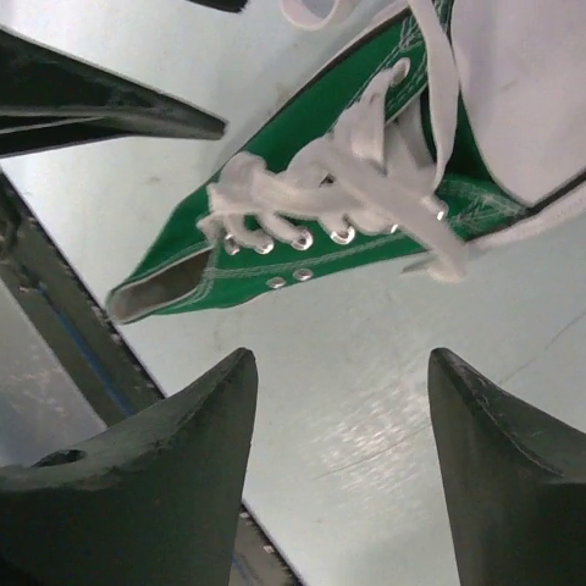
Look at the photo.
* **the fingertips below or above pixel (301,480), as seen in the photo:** above
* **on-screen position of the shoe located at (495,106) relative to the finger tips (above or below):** above
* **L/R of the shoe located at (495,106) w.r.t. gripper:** right
